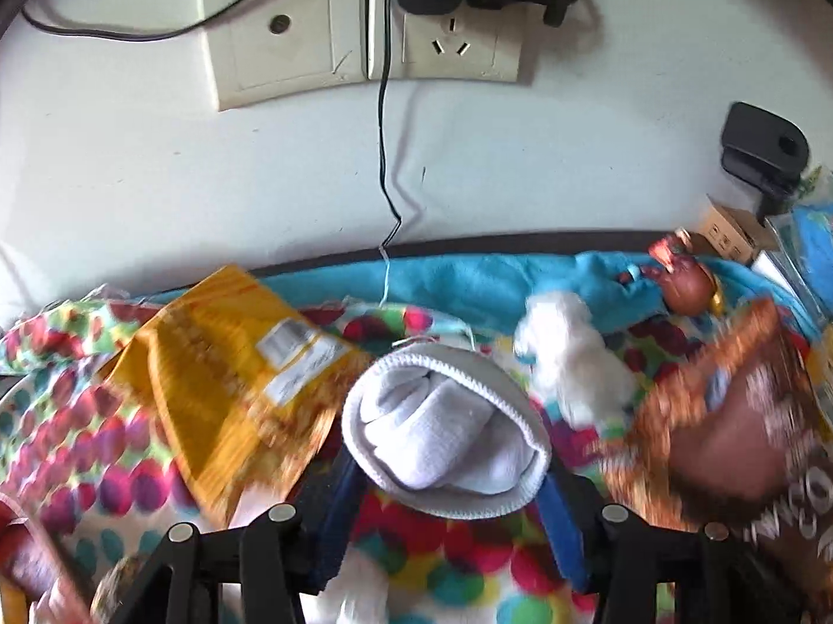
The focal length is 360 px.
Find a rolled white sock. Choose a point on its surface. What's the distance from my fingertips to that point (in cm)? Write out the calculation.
Where the fingertips would meet: at (447, 438), depth ~ 13.1 cm
Rolled white sock: at (448, 433), depth ~ 8.8 cm
Forward = object depth - fingertip depth = 8.8 - 13.1 = -4.3 cm
Right of the fingertips ~ 0.0 cm
Down from the fingertips ~ -1.3 cm
Total distance = sqrt(forward**2 + right**2 + down**2) = sqrt((-4.3)**2 + 0.0**2 + (-1.3)**2) = 4.5 cm
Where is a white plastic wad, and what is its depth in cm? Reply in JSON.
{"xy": [577, 351], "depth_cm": 16.4}
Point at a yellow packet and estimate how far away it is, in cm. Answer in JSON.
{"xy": [236, 375], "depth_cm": 15.3}
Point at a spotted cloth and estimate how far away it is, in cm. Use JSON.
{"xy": [454, 604], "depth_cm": 12.6}
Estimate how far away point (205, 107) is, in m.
0.14
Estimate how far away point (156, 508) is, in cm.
13.0
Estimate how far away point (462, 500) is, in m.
0.09
